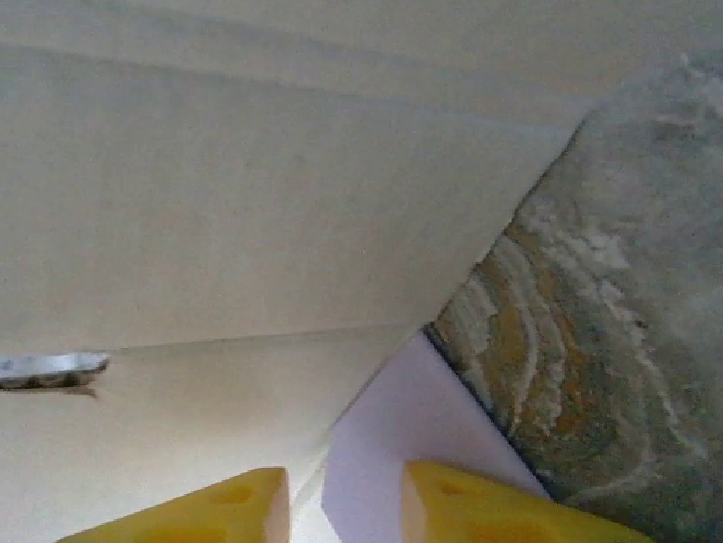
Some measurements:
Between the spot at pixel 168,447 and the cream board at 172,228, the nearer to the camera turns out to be the cream board at 172,228.
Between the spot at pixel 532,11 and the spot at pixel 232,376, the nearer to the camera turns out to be the spot at pixel 532,11.
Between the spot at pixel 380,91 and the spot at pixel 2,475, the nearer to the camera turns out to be the spot at pixel 380,91.
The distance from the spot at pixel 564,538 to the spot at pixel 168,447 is 0.064 metres.
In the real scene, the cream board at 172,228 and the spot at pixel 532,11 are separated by 0.041 metres, point to point.
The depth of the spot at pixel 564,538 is 0.066 metres.
